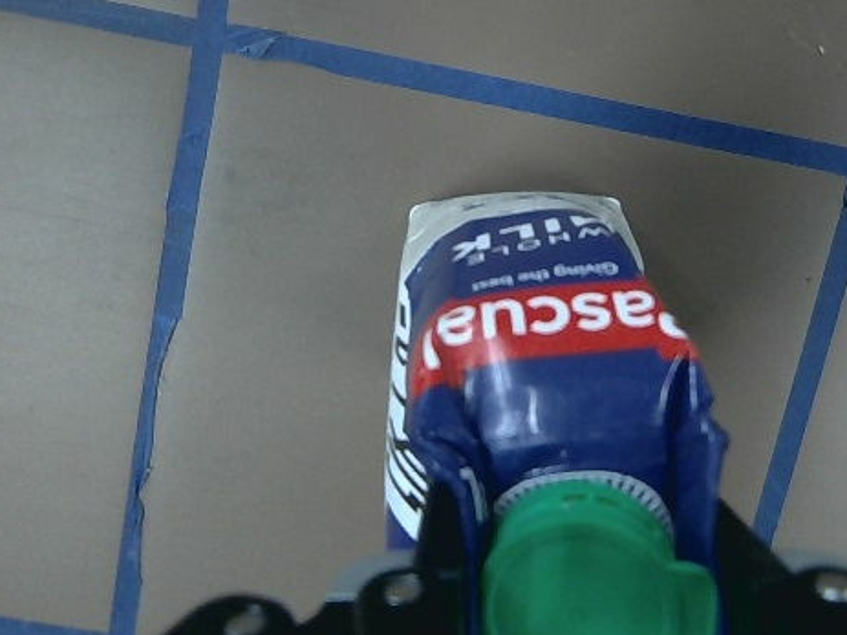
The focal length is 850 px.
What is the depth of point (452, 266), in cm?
18.2
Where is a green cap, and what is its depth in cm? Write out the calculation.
Pixel: (578, 573)
Edges: (487, 561), (683, 561)
Apparent size = 683 - 487 = 196 px
True size: about 3.1 cm
Depth = focal length * true size / apparent size = 850 * 3.1 / 196 = 13.4 cm
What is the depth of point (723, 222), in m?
0.31
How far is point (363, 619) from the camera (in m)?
0.11
